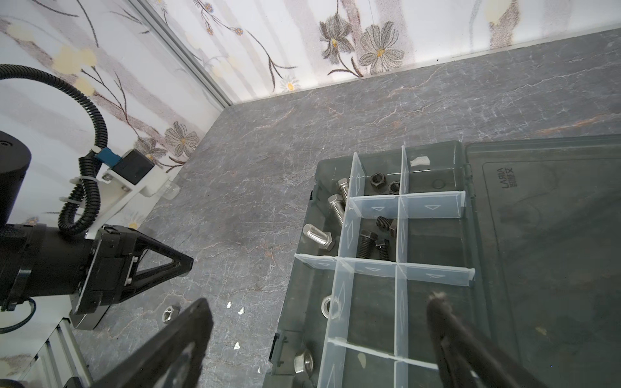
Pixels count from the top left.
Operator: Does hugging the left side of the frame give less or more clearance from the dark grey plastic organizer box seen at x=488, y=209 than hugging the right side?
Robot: more
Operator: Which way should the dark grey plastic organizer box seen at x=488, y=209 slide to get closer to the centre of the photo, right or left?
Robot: left
